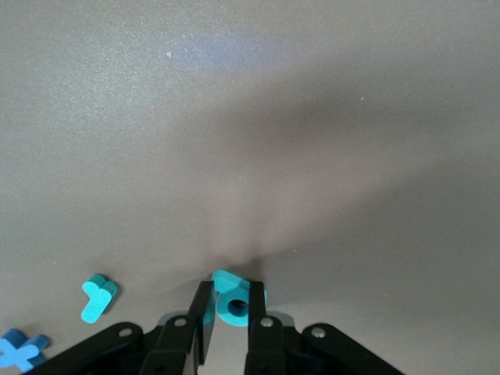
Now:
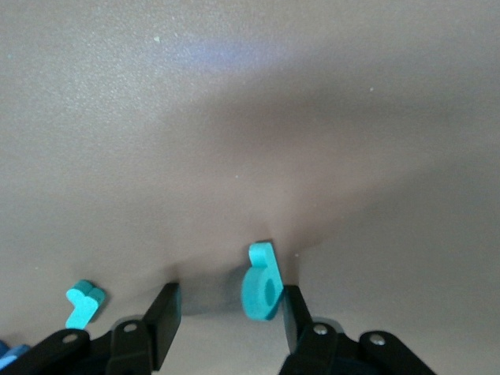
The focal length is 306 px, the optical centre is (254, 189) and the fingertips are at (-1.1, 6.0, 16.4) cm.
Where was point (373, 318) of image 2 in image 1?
[365, 309]
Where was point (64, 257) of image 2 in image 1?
[80, 253]
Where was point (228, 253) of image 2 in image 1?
[232, 247]
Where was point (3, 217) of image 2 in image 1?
[25, 215]
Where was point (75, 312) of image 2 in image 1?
[90, 303]
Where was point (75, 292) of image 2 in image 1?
[90, 285]
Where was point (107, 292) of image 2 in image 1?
[119, 285]
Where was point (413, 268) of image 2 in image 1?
[402, 263]
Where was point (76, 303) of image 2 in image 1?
[91, 295]
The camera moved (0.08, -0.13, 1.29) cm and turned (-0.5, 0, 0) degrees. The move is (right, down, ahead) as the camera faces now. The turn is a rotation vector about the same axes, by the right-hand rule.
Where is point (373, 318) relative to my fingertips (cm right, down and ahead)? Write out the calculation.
Same point in image 1: (365, 309)
Lens distortion: small
Corrected for the turn = (365, 309) rotated by (0.5, 0, 0) degrees = (365, 306)
Disparity in y = 306 - 318 = -12 px
Pixels from centre = 306 - 189 = 117 px
Depth = (focal length * move down - pixels from centre * move ahead) / disparity = (306 * (-0.13) - 117 * 1.29) / (-12) = (-39.78 - 150.93) / (-12) = -190.71 / (-12) = 15.9 cm
Right of the camera = (x - centre x) * depth / focal length = (373 - 254) * 15.9 / 306 = 6.2 cm
Down from the camera = (y - centre y) * depth / focal length = (318 - 189) * 15.9 / 306 = 6.7 cm
Offset = (right, down, depth) - fingertips = (6.2, 6.7, 15.9) - (-1.1, 6.0, 16.4) = (7.3, 0.7, -0.5) cm
Between the fingers? no
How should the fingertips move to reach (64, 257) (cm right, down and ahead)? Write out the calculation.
Same point in image 1: (80, 253)
Lens distortion: small
Corrected for the turn = (80, 253) rotated by (0.5, 0, 0) degrees = (80, 250)
Disparity in x = 80 - 64 = 16 px
Pixels from centre = 80 - 254 = -174 px
Depth = (focal length * move right - pixels from centre * move ahead) / disparity = (306 * 0.08 - (-174) * 1.29) / 16 = (24.48 - (-224.46)) / 16 = 248.94 / 16 = 15.6 cm
Right of the camera = (x - centre x) * depth / focal length = (64 - 254) * 15.6 / 306 = -9.7 cm
Down from the camera = (y - centre y) * depth / focal length = (257 - 189) * 15.6 / 306 = 3.5 cm
Offset = (right, down, depth) - fingertips = (-9.7, 3.5, 15.6) - (-1.1, 6.0, 16.4) = (-8.6, -2.5, -0.8) cm
Between the fingers? no
